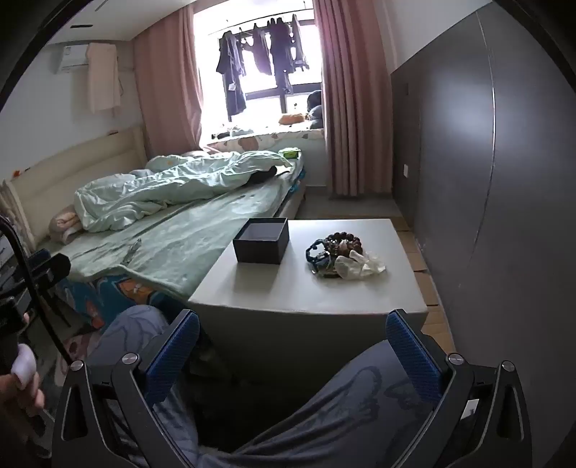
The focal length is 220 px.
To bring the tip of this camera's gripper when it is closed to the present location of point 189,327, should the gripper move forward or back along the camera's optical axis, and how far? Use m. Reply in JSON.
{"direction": "back", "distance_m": 0.033}

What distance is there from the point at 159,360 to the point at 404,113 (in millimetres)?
1725

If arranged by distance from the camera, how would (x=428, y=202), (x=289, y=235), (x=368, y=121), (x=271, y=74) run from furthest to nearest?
(x=271, y=74), (x=368, y=121), (x=428, y=202), (x=289, y=235)

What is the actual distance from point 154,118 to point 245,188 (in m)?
1.875

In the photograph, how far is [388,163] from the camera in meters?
1.654

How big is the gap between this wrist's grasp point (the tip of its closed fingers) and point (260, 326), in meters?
0.270

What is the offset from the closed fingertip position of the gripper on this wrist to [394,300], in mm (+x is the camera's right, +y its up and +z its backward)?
(171, -50, -205)

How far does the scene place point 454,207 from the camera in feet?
2.350

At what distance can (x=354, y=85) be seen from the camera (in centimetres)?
134.0

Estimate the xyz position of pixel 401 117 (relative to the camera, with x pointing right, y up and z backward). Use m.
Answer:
(0.814, 0.967, -1.285)

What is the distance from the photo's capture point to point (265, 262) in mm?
474

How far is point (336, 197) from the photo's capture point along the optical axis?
76.75 inches

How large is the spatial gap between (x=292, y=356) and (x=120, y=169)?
255.1cm

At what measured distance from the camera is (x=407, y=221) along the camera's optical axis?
1.401m

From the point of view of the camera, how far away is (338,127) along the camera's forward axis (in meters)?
1.557

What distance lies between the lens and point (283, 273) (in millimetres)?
442

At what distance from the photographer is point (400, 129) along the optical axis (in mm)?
1347

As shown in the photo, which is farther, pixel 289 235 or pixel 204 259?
pixel 289 235

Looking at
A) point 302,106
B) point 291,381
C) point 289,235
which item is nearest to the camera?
point 291,381

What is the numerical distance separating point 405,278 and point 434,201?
803 millimetres

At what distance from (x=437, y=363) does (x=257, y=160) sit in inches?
44.89

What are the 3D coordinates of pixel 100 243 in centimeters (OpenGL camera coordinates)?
(-82.4, 1.8, -69.7)

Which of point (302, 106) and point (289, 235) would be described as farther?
point (302, 106)

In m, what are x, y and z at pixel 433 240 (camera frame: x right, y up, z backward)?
(0.713, 0.038, -0.943)

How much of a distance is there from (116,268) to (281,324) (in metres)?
0.497

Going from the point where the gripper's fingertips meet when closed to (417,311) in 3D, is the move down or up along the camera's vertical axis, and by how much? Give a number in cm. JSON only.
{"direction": "down", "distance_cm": 6.4}

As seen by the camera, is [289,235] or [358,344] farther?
[289,235]
